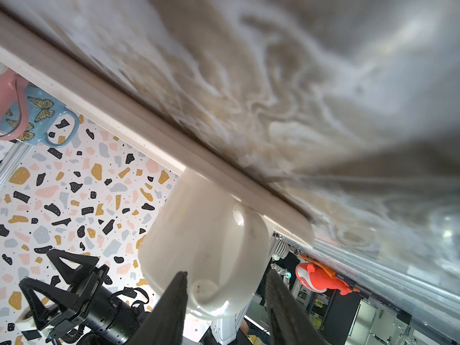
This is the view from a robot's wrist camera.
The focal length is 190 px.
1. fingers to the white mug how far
2.6 centimeters
